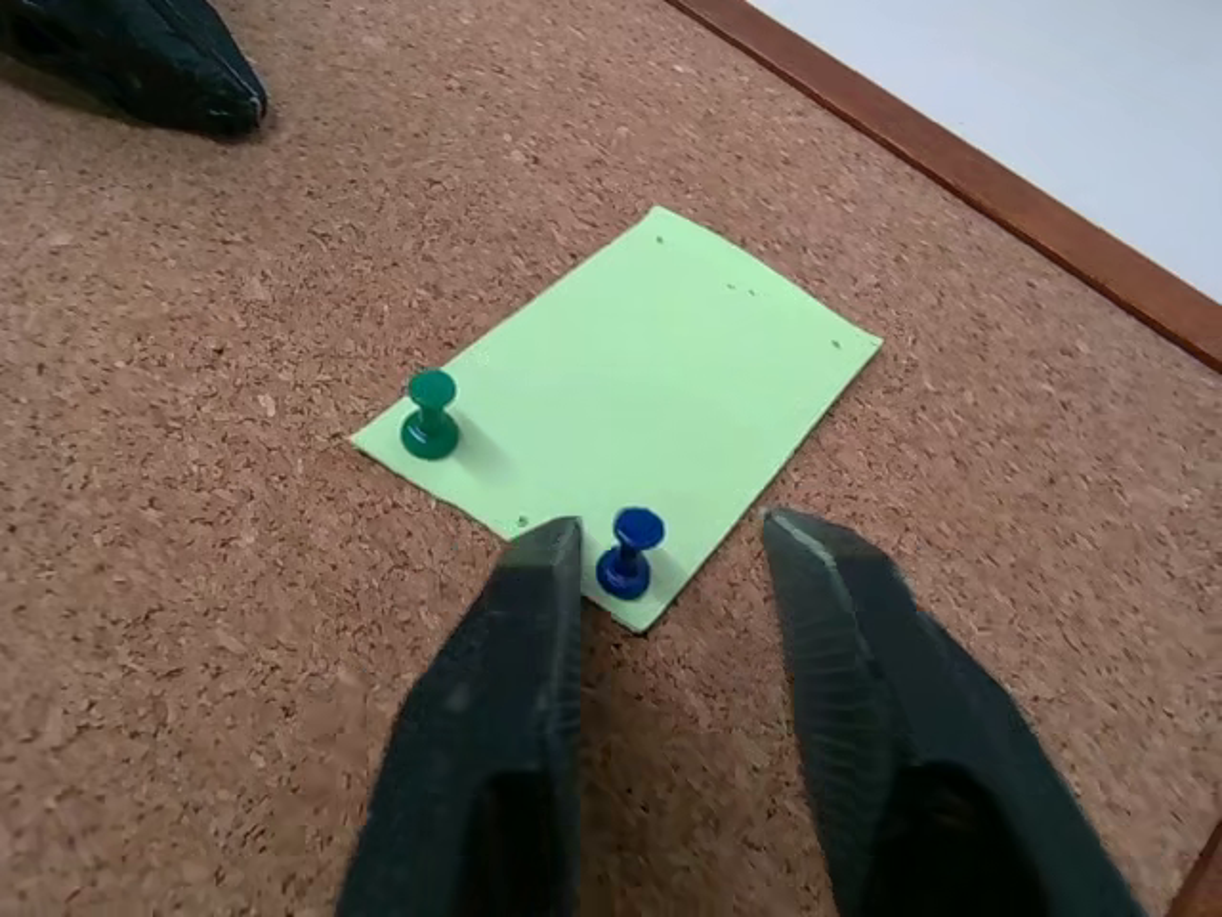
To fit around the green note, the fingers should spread 5 centimetres.
